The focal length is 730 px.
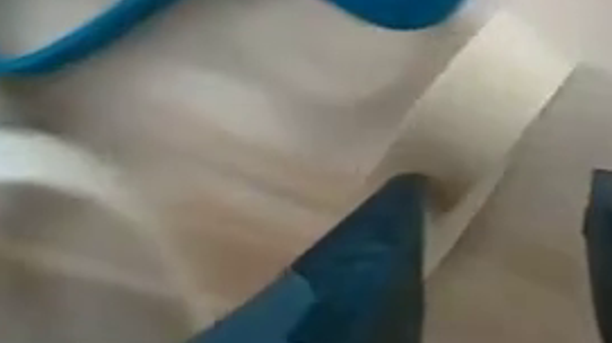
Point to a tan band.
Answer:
[468, 125]

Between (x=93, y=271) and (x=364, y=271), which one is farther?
(x=93, y=271)

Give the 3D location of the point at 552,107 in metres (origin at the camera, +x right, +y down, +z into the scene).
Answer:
(0.048, -0.012, 0.138)

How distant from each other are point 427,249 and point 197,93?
53 mm

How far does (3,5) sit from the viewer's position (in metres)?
0.149

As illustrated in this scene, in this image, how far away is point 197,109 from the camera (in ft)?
0.479

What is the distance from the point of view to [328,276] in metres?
0.073

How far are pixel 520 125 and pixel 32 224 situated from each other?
0.093 m

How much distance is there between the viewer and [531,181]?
0.139 m

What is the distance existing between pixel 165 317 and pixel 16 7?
0.065 metres

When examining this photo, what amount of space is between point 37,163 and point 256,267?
4.5 centimetres

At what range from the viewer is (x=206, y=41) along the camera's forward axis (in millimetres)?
145

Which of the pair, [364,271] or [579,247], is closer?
[364,271]

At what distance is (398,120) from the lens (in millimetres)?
141

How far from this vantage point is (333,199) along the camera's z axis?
0.144m

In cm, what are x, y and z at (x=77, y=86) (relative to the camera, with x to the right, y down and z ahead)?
(-4.2, -1.7, 14.8)

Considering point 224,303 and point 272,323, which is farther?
point 224,303

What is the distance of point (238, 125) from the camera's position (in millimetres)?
145
